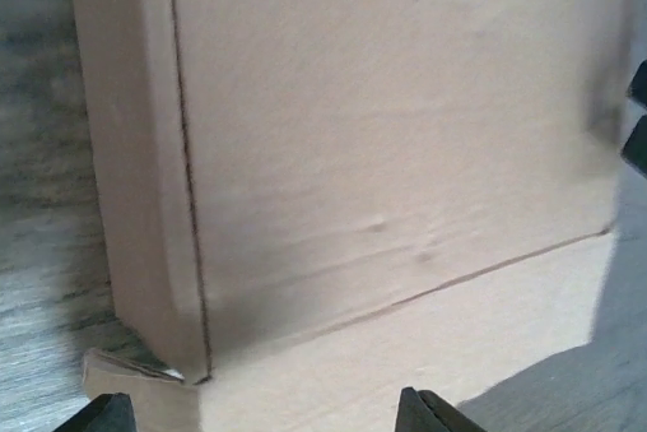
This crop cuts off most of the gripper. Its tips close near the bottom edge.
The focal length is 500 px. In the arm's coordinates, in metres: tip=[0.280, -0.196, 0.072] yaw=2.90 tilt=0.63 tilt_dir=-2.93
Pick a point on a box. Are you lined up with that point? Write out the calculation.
Box: at (355, 126)
Going straight down, the gripper lands at: (230, 391)
Error right in the picture ≈ 0.035 m
Error up in the picture ≈ 0.056 m
Picture right, in the arm's axes = (cos(yaw), sin(yaw)) = (cos(2.90), sin(2.90)) = (-0.971, 0.239)
Picture up, in the arm's axes = (-sin(yaw), cos(yaw)) = (-0.239, -0.971)
Move = error right × picture right + error up × picture up = 0.035 × (-0.971, 0.239) + 0.056 × (-0.239, -0.971) = (-0.047, -0.046) m
Target = tip + move = (0.280, -0.196) + (-0.047, -0.046) = (0.233, -0.242) m
Distance to move = √((-0.047)² + (-0.046)²) = 0.066 m
Lined up (within 0.02 m)? 0.066 ≥ 0.02, so no
